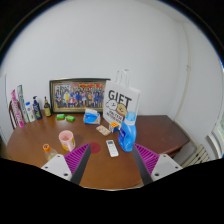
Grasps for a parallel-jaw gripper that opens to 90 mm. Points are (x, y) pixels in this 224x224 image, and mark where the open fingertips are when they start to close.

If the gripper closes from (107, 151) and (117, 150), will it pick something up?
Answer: Yes

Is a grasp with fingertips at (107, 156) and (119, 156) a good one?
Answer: No

